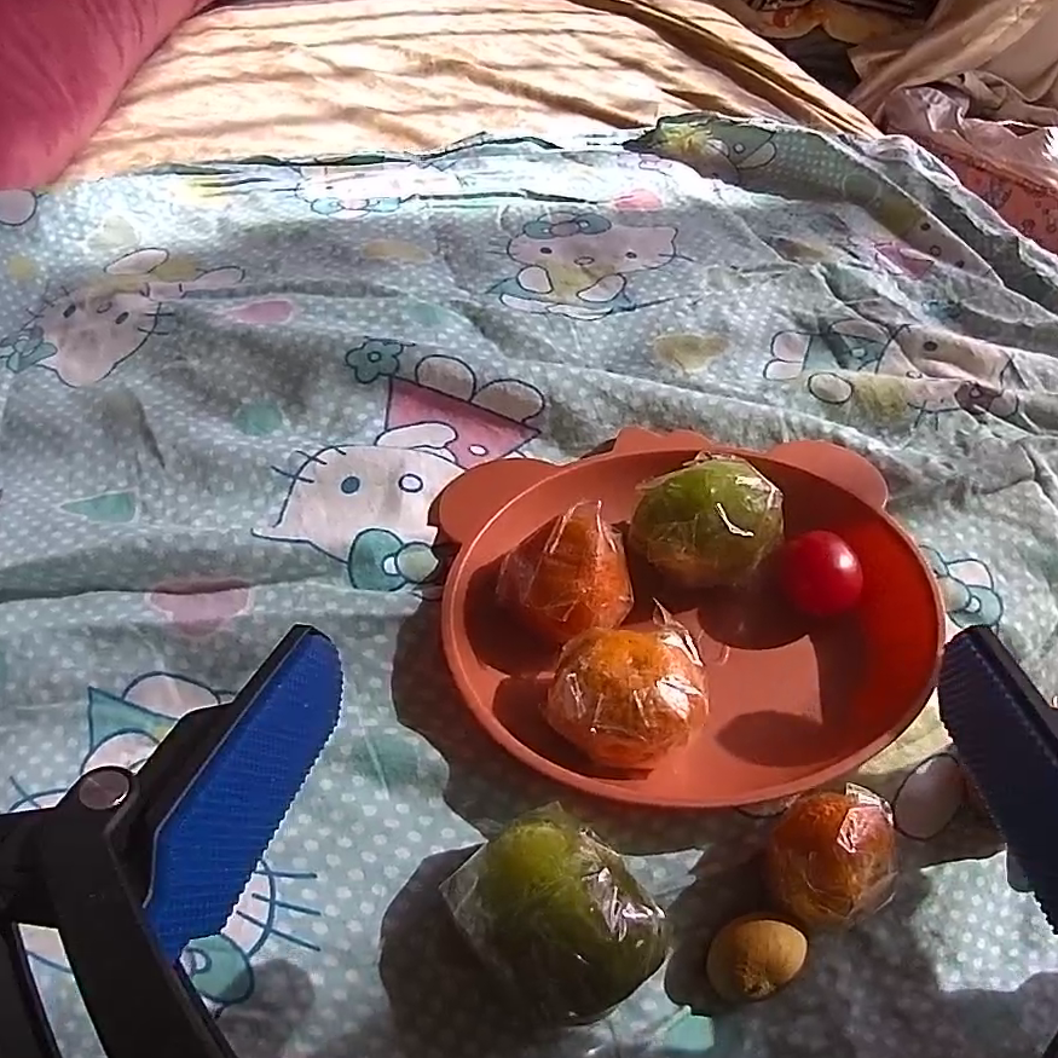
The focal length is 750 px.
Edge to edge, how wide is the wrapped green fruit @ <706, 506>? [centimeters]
It measures about 5.0 cm.
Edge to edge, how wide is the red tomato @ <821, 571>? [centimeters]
It measures about 2.9 cm.
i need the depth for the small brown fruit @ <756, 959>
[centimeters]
Around 15.0 cm.
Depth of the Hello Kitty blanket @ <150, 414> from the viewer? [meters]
Around 0.239 m.
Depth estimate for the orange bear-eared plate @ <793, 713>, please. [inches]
About 8.6 in.
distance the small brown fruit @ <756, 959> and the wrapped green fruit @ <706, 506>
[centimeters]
~13.6 cm
